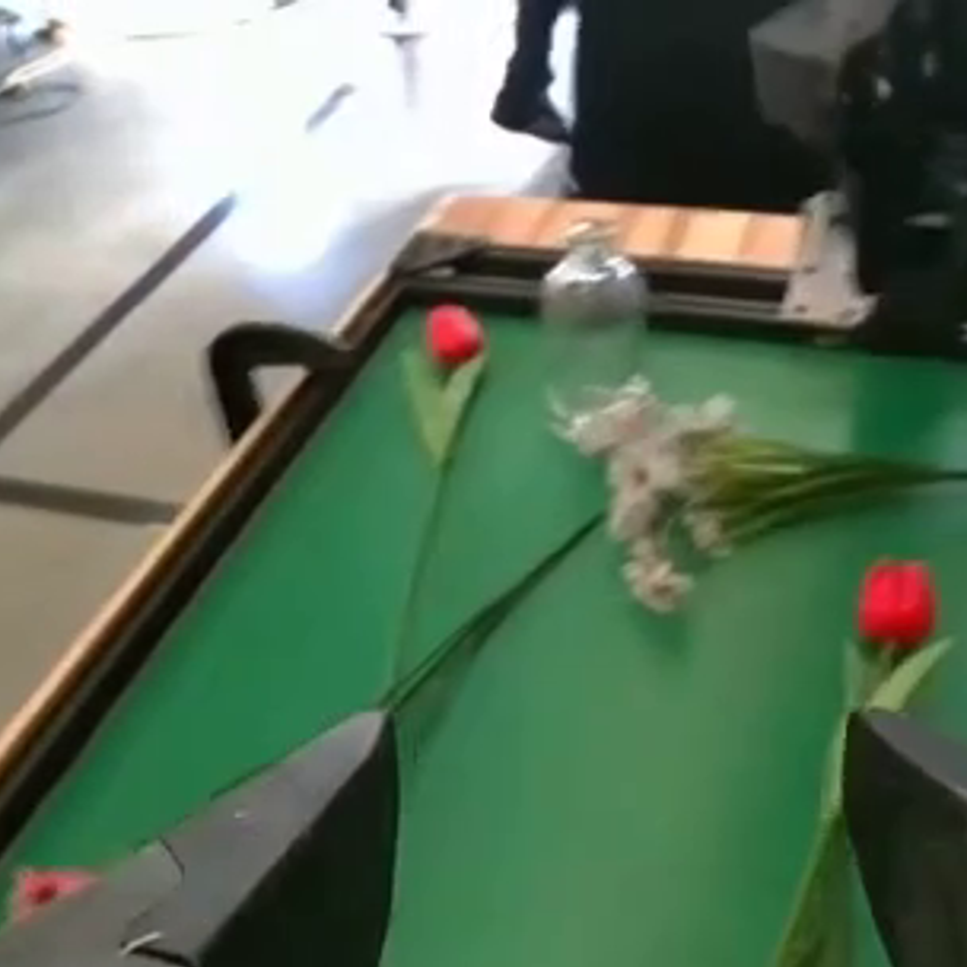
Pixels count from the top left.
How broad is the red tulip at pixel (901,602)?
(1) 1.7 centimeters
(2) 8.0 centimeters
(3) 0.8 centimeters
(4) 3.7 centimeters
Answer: (4)
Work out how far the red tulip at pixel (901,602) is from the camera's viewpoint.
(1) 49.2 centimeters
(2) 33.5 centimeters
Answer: (1)
